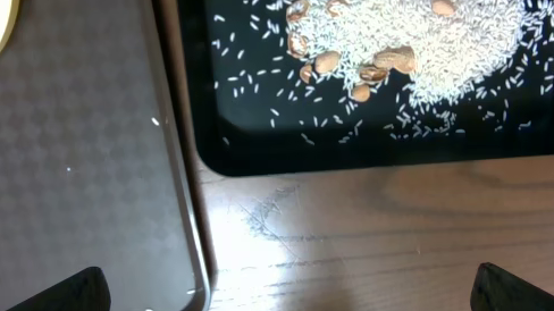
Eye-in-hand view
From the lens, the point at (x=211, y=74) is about 270 millimetres away.
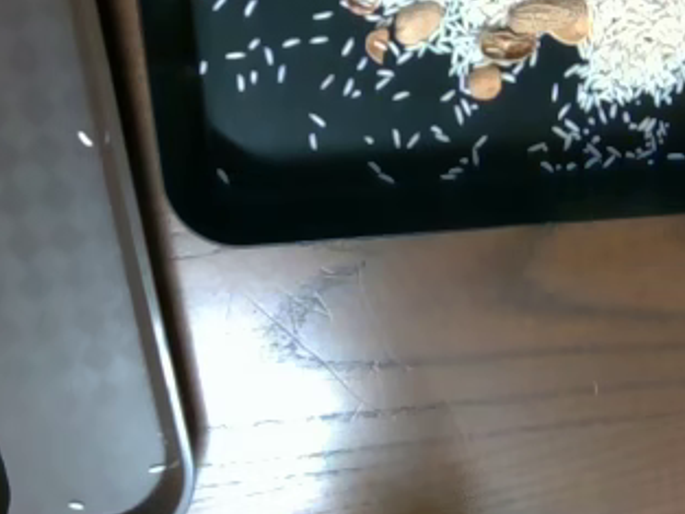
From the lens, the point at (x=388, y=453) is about 319 millimetres away.
